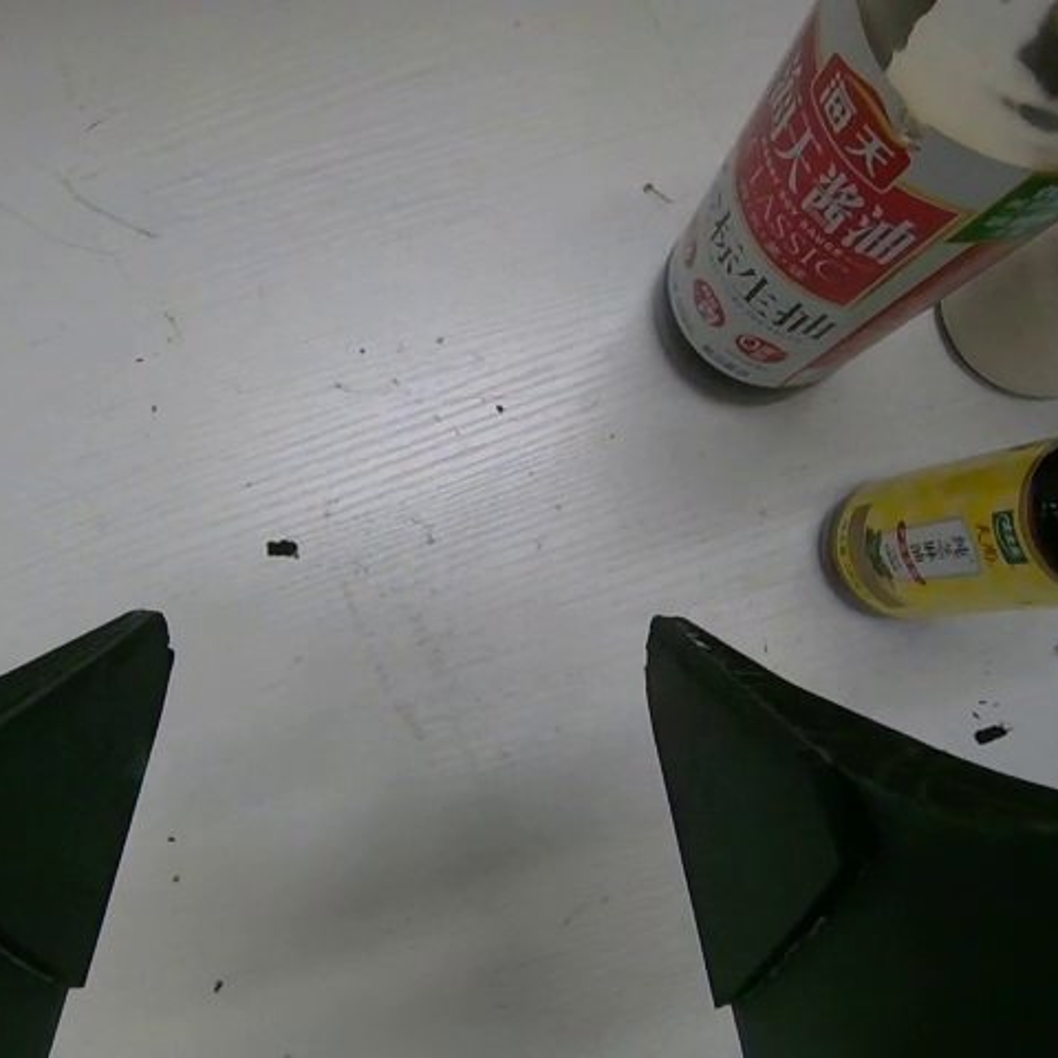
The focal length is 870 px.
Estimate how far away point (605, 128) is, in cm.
29.7
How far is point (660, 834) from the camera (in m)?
0.28
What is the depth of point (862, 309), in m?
0.20
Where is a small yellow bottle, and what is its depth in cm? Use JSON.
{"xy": [1045, 523], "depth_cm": 17.7}
